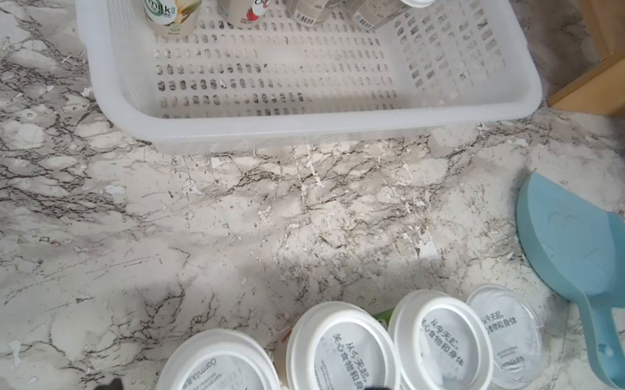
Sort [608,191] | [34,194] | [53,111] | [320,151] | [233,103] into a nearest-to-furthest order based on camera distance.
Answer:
[34,194] < [53,111] < [233,103] < [320,151] < [608,191]

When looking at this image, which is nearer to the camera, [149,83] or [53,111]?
[53,111]

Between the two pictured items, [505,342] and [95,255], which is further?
[505,342]

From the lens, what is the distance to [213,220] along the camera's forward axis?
0.939 feet

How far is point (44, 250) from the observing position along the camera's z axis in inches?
8.80

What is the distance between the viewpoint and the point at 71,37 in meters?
0.280

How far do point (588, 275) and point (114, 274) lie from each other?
1.549ft

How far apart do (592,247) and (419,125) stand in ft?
1.027

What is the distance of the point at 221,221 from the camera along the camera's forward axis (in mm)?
290

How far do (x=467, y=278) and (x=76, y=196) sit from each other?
0.360 meters

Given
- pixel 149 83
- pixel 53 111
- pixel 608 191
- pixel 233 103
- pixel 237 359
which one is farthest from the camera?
pixel 608 191

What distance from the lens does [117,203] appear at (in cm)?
25.6

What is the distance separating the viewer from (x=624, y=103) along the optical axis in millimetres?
543

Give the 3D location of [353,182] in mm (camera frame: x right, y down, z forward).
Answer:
(35, -11, 360)

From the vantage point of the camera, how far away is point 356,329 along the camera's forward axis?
0.229 metres

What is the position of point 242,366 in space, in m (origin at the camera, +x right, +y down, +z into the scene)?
(-0.039, 0.089, 0.191)

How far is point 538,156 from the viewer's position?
0.484m

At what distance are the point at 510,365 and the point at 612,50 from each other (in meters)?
0.381

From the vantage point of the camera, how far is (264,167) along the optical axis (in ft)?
1.059

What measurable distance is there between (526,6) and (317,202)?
46.5 cm

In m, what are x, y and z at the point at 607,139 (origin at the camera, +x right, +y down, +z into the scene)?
(0.370, -0.066, 0.551)

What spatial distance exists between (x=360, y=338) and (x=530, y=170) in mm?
342
